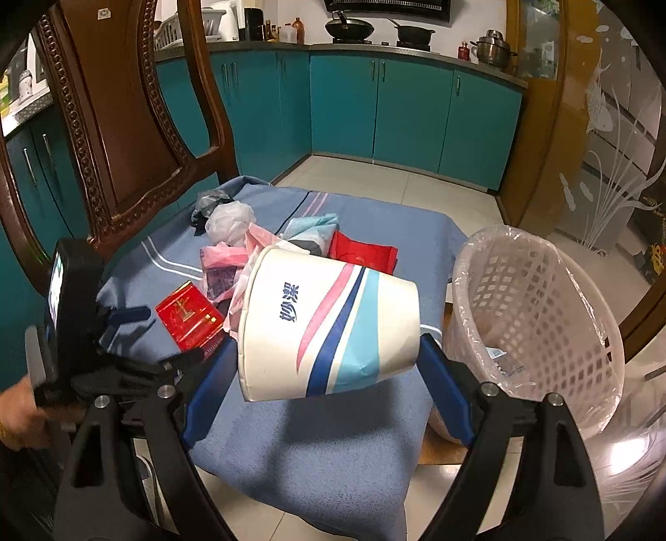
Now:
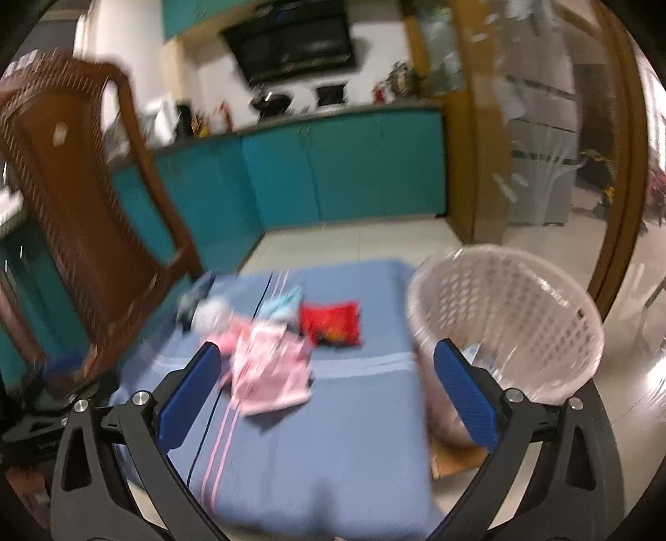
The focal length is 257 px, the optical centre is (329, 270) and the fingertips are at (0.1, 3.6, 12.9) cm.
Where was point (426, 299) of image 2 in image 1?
[473, 271]
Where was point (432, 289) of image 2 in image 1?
[481, 263]
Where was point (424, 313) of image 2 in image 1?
[467, 284]
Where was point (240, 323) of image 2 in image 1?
[259, 234]
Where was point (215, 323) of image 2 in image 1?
[231, 230]
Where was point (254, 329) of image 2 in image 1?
[275, 245]
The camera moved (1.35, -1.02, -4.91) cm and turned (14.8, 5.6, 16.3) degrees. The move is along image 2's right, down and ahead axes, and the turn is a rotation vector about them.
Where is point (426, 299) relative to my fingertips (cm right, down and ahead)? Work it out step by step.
Match in image 1: (473, 271)
Lens distortion: too large to triangulate
Depth by eye: about 33.0 cm
Right of the camera: about 13.2 cm
Down from the camera: about 4.0 cm
Offset = (right, down, depth) - fingertips = (13.2, 4.0, 33.0) - (0.1, 3.6, 12.9) = (13.1, 0.4, 20.1) cm
Between the fingers? no
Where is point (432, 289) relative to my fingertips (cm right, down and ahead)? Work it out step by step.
Match in image 1: (481, 263)
Lens distortion: too large to triangulate
Depth by eye: about 34.5 cm
Right of the camera: about 14.7 cm
Down from the camera: about 2.7 cm
Offset = (right, down, depth) - fingertips = (14.7, 2.7, 34.5) - (0.1, 3.6, 12.9) = (14.6, -0.9, 21.6) cm
Between the fingers? no
